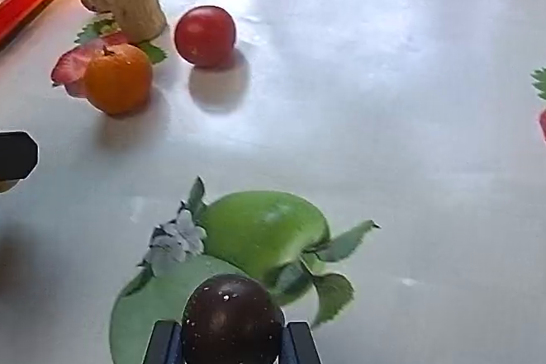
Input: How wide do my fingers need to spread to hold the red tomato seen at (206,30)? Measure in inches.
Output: about 1.2 in
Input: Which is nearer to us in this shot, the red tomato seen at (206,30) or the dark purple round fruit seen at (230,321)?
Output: the dark purple round fruit
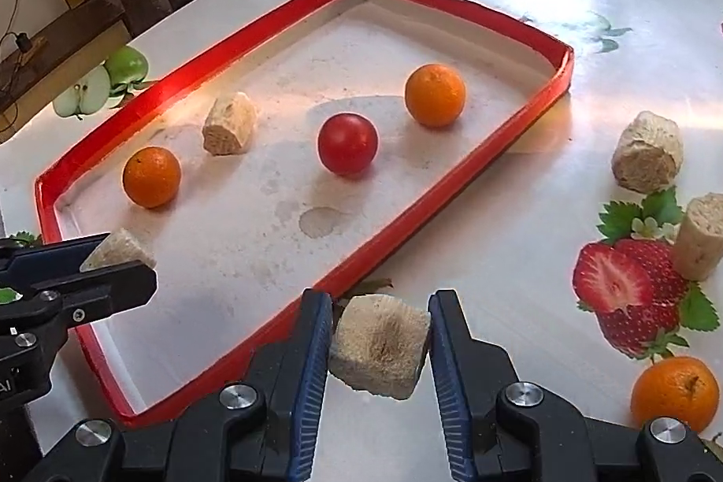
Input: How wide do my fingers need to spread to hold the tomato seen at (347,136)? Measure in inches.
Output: about 1.2 in
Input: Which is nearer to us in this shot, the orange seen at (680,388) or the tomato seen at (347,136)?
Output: the orange
